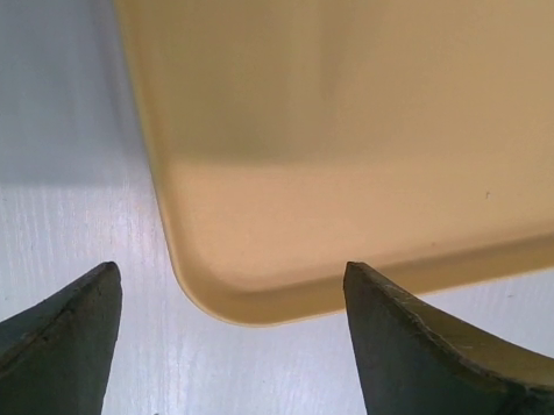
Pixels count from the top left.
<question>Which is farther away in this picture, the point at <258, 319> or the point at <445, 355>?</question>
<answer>the point at <258, 319></answer>
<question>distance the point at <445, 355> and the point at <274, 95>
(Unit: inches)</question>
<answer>approx. 4.4 inches</answer>
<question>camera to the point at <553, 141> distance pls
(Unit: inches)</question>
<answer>approx. 8.0 inches</answer>
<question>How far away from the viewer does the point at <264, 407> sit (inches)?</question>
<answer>approx. 9.1 inches</answer>
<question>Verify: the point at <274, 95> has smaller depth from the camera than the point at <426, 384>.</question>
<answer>no</answer>
